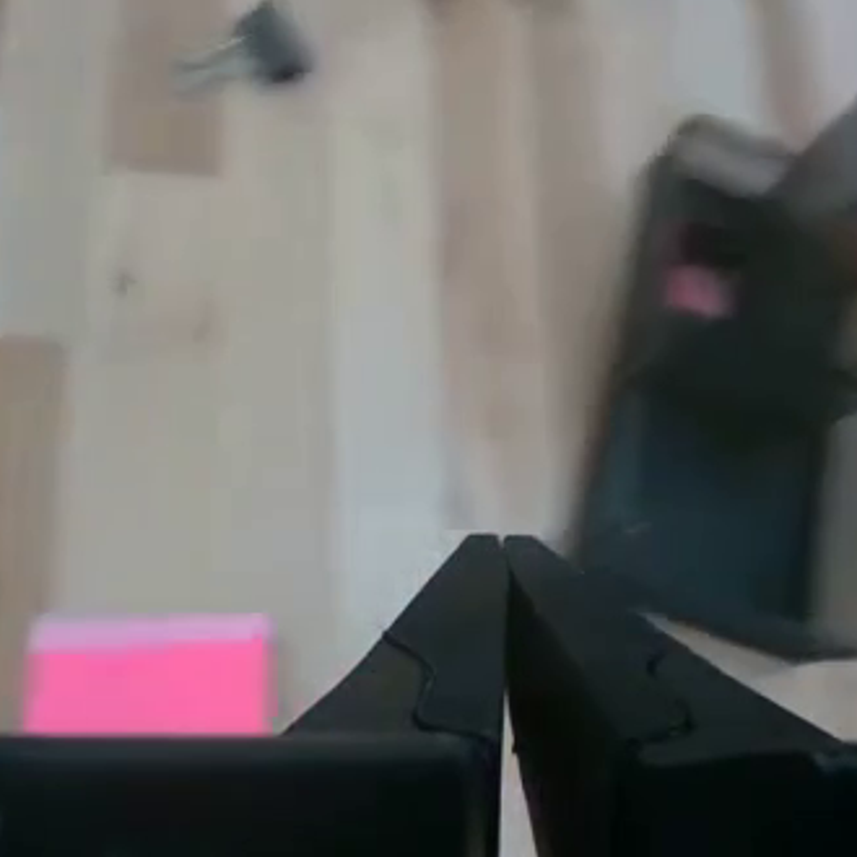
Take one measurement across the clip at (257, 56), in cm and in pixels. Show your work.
Physical span: about 4.6 cm
Endpoints: (210, 92), (296, 28)
Apparent span = sqrt((296 - 210)^2 + (92 - 28)^2) = 107 px
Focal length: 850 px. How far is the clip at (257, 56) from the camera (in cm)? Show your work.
Distance from the camera = focal length * physical span / apparent span = 850 * 4.6 / 107 = 36.5 cm
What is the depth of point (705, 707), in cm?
6.3
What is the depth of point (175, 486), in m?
0.303
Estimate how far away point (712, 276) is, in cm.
37.4
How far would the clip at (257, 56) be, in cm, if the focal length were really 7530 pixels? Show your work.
Distance from the camera = focal length * physical span / apparent span = 7530 * 4.6 / 107 = 323.7 cm
